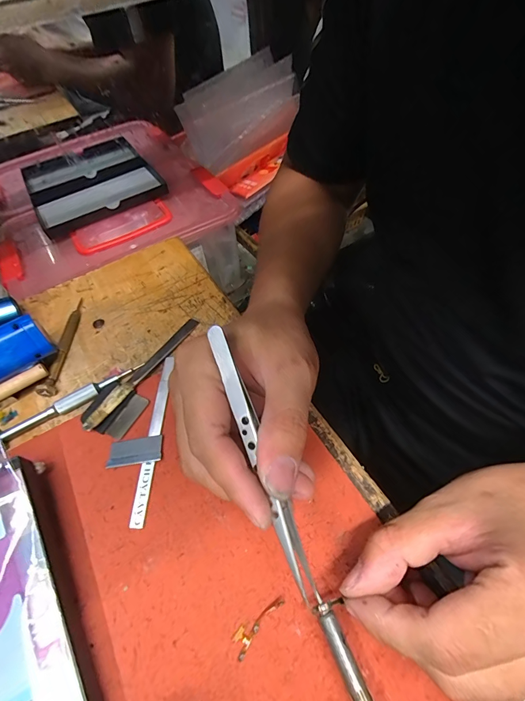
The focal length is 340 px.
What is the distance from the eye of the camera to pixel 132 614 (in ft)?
0.61

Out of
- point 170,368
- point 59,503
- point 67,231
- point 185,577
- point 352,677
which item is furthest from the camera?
point 67,231

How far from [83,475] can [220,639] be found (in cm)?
13.1

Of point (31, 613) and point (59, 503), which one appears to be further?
point (59, 503)

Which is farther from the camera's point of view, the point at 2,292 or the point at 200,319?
the point at 2,292

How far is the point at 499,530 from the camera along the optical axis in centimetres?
14.8

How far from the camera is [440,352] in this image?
0.30 metres

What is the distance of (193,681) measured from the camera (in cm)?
16.9

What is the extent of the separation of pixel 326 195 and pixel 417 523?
0.28m

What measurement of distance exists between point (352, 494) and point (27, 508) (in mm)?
189

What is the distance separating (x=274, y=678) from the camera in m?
0.17

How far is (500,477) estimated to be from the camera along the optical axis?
175mm

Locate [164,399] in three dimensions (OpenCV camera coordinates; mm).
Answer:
(-74, 37, 258)

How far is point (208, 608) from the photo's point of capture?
18.5cm

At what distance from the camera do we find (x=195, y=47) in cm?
81.2

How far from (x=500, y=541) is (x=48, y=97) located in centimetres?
92.6

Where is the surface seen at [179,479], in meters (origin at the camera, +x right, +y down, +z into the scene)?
(-0.054, 0.085, 0.226)

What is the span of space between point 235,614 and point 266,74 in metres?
0.63

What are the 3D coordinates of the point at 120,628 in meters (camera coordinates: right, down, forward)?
(-0.076, 0.148, 0.183)

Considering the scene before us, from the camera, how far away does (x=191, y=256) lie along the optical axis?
367 millimetres

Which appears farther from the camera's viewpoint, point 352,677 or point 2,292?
point 2,292

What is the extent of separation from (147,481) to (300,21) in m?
0.93

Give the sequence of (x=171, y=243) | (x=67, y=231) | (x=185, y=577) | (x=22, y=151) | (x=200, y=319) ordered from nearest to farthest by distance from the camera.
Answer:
(x=185, y=577), (x=200, y=319), (x=171, y=243), (x=67, y=231), (x=22, y=151)
